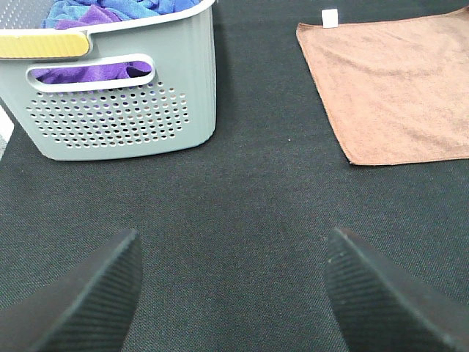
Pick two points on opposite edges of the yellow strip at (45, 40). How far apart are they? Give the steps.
True size ≈ 2.5 cm
Endpoints: (45, 29), (45, 58)
Size in pixels = 58 - 29 = 29 px
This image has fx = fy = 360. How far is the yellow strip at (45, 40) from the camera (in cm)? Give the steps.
Distance from the camera = focal length × true size / size in pixels = 360 × 2.5 / 29 = 31.0 cm
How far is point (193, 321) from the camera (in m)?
0.34
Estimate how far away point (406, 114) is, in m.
0.51
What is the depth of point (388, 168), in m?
0.45
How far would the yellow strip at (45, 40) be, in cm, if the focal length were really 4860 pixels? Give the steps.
Distance from the camera = focal length × true size / size in pixels = 4860 × 2.5 / 29 = 419.0 cm
